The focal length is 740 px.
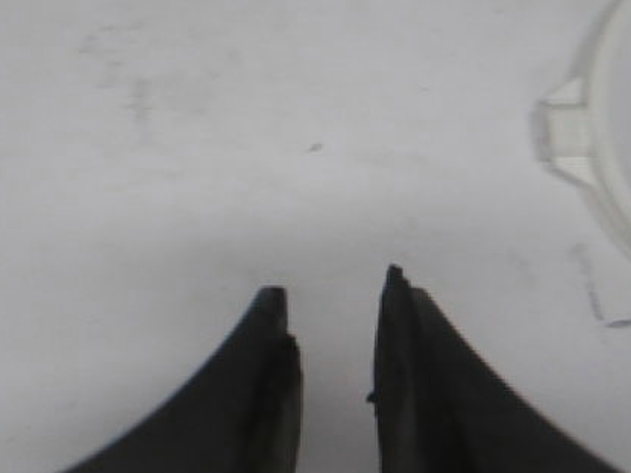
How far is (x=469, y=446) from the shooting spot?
0.253 ft

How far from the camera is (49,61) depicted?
0.239 metres

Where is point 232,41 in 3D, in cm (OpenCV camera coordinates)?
(-2.7, -6.4, 24.2)

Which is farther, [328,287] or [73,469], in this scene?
[328,287]

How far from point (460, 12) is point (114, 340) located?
0.507ft

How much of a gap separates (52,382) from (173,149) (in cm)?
7.9

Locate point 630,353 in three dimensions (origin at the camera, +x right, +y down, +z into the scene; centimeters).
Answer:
(10.2, 3.8, 24.3)

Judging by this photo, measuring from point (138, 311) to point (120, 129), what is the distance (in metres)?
0.058

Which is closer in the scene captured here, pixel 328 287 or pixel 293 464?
pixel 293 464

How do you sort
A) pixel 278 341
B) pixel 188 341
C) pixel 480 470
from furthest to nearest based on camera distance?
pixel 188 341, pixel 278 341, pixel 480 470

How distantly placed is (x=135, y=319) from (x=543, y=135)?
14.5 centimetres

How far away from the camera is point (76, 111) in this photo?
0.238 m

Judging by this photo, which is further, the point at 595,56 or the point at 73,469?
the point at 595,56

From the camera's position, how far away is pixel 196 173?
0.785 feet

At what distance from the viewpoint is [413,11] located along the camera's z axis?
246 millimetres

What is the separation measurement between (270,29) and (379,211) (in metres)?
0.070

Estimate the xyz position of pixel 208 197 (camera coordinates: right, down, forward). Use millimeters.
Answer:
(-34, -12, 239)

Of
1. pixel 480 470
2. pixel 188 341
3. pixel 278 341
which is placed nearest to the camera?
pixel 480 470

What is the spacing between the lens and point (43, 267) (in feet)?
0.771

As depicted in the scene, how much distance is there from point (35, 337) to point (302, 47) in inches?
4.83

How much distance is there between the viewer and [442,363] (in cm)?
9.9

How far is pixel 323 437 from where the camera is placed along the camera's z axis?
0.776 feet

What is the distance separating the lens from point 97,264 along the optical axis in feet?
0.775
